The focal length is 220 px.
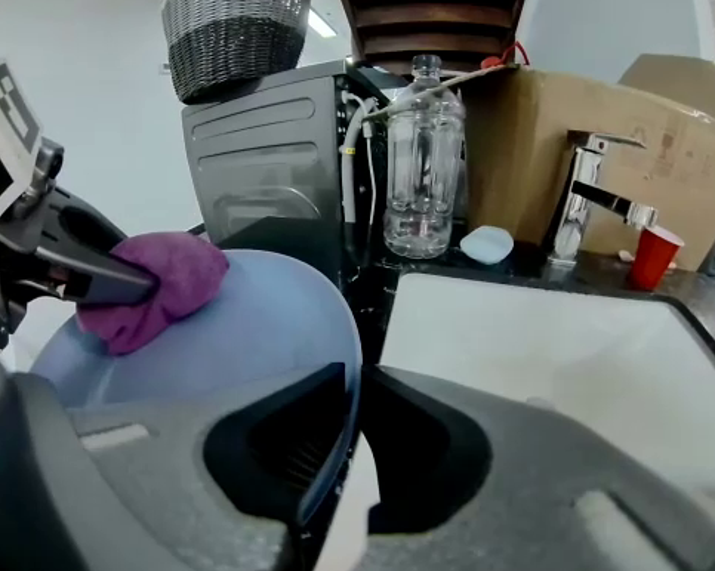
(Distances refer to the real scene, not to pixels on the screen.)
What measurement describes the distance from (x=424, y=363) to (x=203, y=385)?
6.79 inches

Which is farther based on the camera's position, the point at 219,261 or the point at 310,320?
the point at 219,261

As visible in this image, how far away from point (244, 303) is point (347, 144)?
0.390 m

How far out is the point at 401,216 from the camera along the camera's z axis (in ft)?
0.820

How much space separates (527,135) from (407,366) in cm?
32.7

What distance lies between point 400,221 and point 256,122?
44.2cm

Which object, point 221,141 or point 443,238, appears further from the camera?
point 221,141

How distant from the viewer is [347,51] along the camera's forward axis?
6.336ft

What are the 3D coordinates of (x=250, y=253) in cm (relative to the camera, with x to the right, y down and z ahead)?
(-9.5, -2.7, 18.7)

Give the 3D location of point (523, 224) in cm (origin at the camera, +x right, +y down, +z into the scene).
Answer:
(25.9, -9.0, 29.4)

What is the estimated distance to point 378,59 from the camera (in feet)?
4.481

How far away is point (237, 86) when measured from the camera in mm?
366

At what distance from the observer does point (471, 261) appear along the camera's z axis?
0.255 metres

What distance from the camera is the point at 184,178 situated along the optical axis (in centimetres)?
150.0

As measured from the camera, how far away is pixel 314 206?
50.3 cm

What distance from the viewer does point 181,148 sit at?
137.6 cm

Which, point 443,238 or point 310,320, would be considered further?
point 443,238
